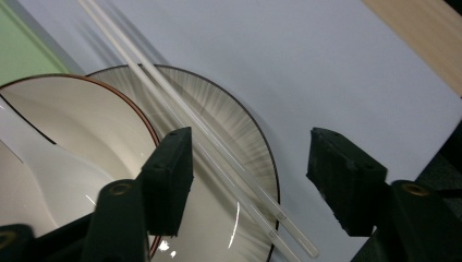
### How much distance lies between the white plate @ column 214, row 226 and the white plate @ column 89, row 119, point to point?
Close to 11.1 centimetres.

